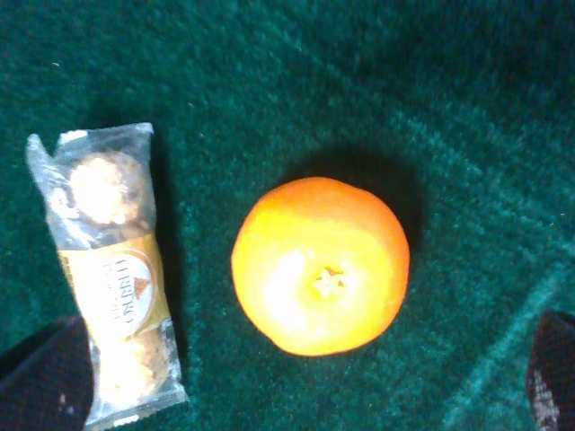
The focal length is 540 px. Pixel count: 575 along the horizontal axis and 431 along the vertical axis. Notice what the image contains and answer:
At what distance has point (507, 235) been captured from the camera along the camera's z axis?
10.21 inches

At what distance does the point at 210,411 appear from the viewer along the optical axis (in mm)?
278

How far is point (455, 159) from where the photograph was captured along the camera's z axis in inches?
9.87

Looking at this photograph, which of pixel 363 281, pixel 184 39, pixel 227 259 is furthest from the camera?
pixel 227 259

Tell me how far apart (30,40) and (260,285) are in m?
0.143

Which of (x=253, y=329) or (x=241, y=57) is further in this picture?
(x=253, y=329)

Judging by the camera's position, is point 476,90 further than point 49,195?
Yes

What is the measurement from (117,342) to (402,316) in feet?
0.439

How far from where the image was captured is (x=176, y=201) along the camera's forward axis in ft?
0.815

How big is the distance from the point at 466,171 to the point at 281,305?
0.110 meters

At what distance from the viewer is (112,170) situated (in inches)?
8.61

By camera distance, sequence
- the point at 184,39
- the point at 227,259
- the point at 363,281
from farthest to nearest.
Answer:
1. the point at 227,259
2. the point at 184,39
3. the point at 363,281

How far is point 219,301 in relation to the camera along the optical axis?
26.4 centimetres

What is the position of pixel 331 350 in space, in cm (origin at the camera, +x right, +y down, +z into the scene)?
(1.8, 5.5, 21.9)

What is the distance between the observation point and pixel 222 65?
0.776 ft

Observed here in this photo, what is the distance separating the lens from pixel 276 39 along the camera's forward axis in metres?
0.235

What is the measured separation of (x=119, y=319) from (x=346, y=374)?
117 mm

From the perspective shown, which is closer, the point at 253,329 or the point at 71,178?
the point at 71,178

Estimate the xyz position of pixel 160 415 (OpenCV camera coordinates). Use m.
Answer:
(-0.064, 0.102, 0.278)

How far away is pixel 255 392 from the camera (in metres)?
0.277

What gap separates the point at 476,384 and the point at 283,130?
16.0 cm

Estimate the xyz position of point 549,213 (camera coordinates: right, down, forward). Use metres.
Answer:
(0.122, 0.000, 0.257)

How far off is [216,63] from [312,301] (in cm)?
11.0
